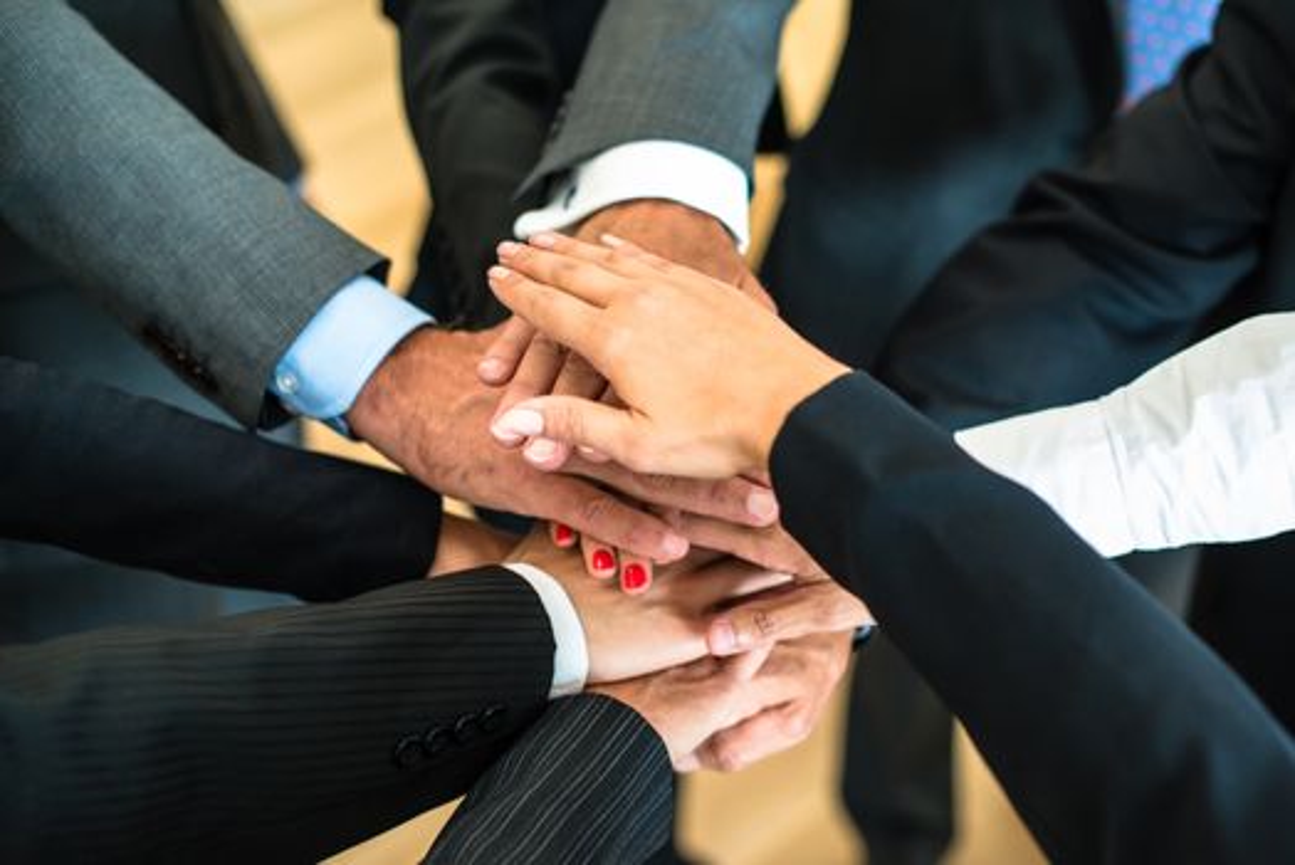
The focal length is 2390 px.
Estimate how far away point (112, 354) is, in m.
1.069
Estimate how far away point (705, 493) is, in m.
0.888
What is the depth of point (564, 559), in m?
0.925
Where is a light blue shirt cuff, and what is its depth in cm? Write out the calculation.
Location: (342, 349)
Opposite edges: (287, 406), (394, 295)
Apparent size = sqrt((394 - 287)^2 + (406 - 295)^2) = 154 px
Real size ≈ 6.1 cm
Distance = focal length * real size / apparent size = 2390 * 6.1 / 154 = 94.7 cm
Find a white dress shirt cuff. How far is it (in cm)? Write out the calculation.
Location: (648, 181)
Opposite edges: (517, 221), (745, 181)
Apparent size = sqrt((745 - 517)^2 + (221 - 181)^2) = 231 px
Real size ≈ 9.6 cm
Distance = focal length * real size / apparent size = 2390 * 9.6 / 231 = 99.3 cm
